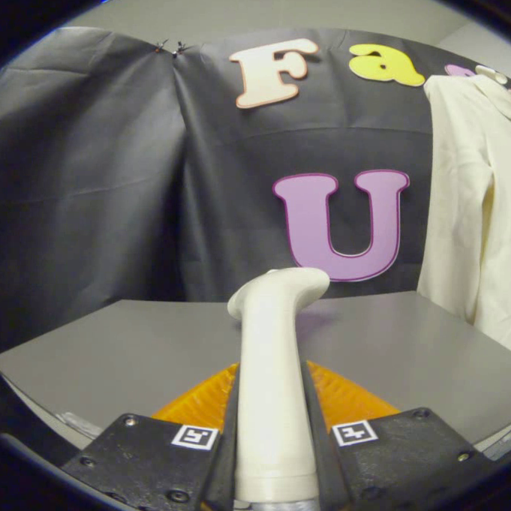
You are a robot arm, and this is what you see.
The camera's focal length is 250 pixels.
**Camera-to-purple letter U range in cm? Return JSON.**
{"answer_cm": 56.4}

